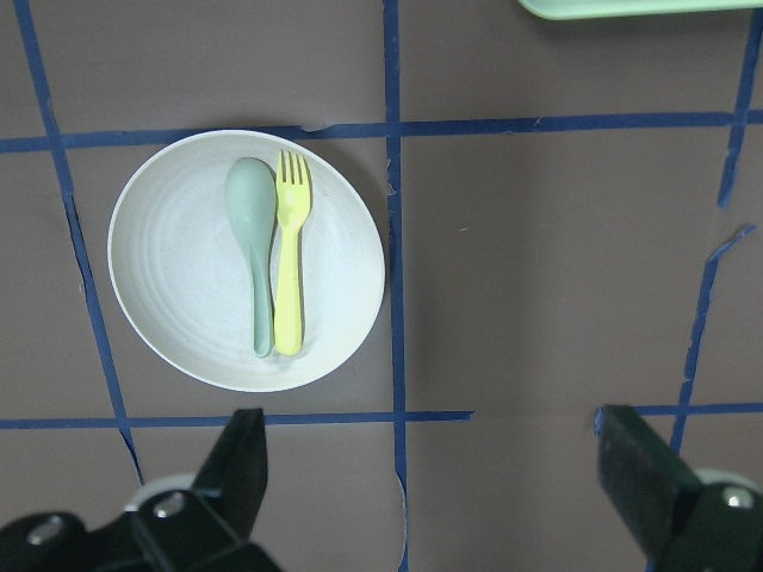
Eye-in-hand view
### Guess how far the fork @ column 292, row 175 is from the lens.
15.3 inches.

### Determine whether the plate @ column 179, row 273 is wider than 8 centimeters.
Yes.

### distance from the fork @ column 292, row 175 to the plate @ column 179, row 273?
4.8 inches.

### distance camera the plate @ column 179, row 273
16.8 inches.

